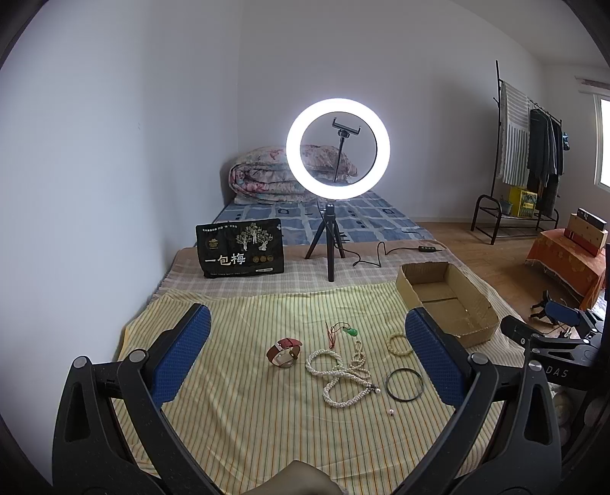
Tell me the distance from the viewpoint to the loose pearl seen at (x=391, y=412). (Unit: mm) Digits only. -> 268
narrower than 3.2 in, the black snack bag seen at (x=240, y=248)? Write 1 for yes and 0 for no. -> 0
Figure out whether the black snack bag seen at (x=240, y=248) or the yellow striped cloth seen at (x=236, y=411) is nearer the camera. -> yellow striped cloth
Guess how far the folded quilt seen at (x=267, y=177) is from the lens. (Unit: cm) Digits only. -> 127.2
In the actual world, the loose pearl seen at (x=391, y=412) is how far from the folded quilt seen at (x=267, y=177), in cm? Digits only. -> 122.6
